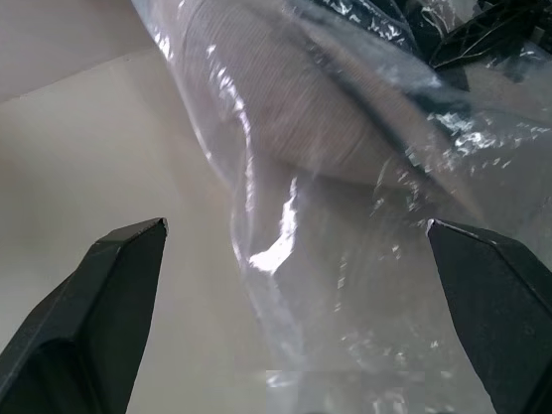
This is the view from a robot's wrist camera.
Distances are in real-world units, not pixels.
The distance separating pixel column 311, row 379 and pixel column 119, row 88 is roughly 20 cm.
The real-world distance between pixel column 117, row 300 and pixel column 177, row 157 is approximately 15 cm.
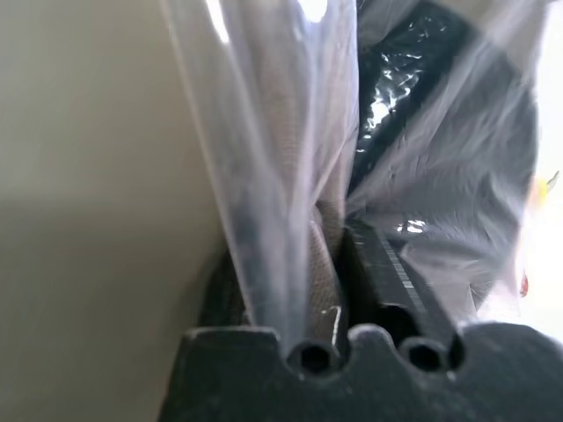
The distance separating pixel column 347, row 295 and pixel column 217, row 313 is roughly 3 cm.
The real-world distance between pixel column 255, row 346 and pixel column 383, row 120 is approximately 8 cm.
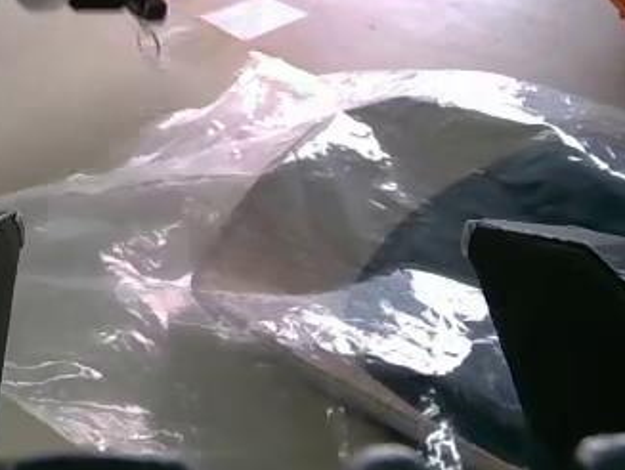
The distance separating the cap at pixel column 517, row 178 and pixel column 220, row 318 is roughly 11 cm.
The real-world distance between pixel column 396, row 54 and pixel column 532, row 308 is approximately 39 cm.
